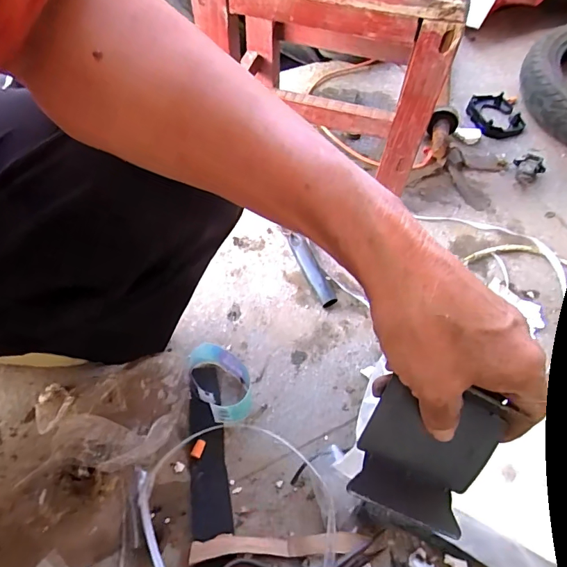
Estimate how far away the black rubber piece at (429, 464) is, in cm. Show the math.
Edge pixels: (476, 386), (417, 525)
Physical span ≈ 8.5 cm
Span in pixels = √((476 − 417)² + (525 − 386)²) = 151 px
Focal length ≈ 440 px
Depth = focal length × physical span / span in pixels = 440 × 8.5 / 151 = 24.8 cm
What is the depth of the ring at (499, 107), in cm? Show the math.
Edge pixels: (466, 114), (521, 114)
Physical span ≈ 9.3 cm
Span in pixels = 521 − 466 = 55 px
Depth = focal length × physical span / span in pixels = 440 × 9.3 / 55 = 74.4 cm
